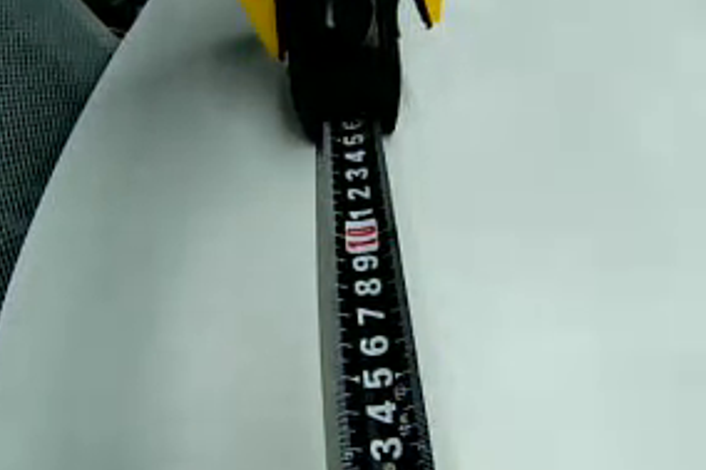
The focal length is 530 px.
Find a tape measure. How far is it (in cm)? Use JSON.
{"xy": [381, 419], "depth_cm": 13.4}
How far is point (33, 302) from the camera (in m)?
0.170
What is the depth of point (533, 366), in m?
0.149
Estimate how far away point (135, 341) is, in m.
0.159
